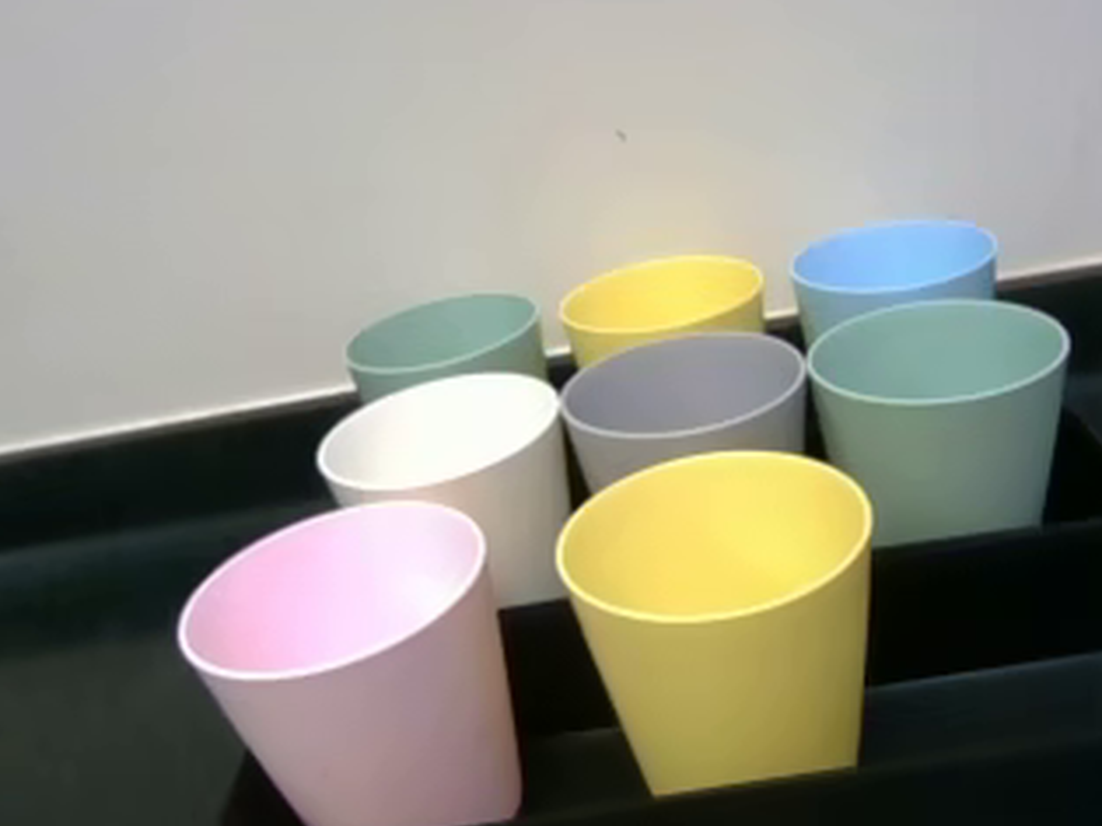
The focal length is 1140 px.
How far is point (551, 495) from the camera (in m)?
0.356
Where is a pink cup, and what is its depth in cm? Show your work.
Location: (397, 771)
Endpoints: (217, 698), (500, 652)
Span in pixels = sqrt((500 - 217)**2 + (698 - 652)**2) = 287 px
True span ~ 6.9 cm
Depth = focal length * true span / span in pixels = 1140 * 6.9 / 287 = 27.4 cm
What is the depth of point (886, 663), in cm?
34.8
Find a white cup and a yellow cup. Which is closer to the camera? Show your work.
White cup: at (453, 432), depth ~ 38.0 cm
Yellow cup: at (715, 547), depth ~ 31.7 cm
Comparison: 31.7 < 38.0
Answer: yellow cup
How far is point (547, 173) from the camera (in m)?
0.484
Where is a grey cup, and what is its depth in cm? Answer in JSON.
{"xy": [690, 397], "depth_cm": 39.2}
